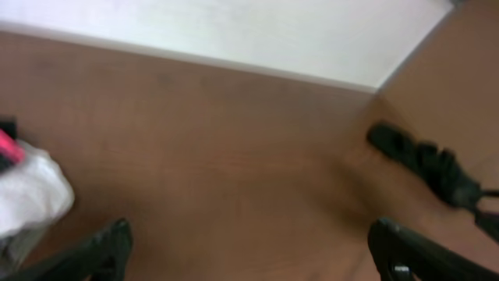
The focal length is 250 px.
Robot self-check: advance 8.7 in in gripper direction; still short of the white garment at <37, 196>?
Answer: No
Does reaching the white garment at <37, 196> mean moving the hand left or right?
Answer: Left
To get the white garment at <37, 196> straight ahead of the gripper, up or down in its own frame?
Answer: Down
